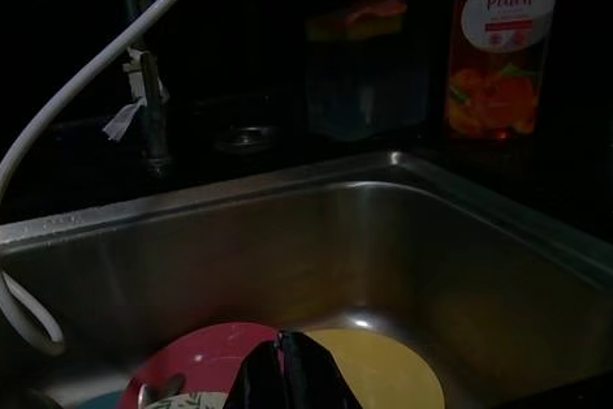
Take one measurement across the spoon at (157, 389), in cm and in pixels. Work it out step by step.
Physical size ~ 5.4 cm
Opposite edges: (138, 398), (185, 378)
Size in pixels = sqrt((185 - 138)**2 + (398 - 378)**2) = 51 px
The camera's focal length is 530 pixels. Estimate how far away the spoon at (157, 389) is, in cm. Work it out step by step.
Distance = focal length * physical size / size in pixels = 530 * 5.4 / 51 = 56.1 cm
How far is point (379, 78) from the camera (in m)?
0.58
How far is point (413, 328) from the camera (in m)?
0.58
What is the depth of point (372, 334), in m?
0.61
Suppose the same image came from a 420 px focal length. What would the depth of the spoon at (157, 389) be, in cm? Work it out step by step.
Distance = focal length * physical size / size in pixels = 420 * 5.4 / 51 = 44.5 cm
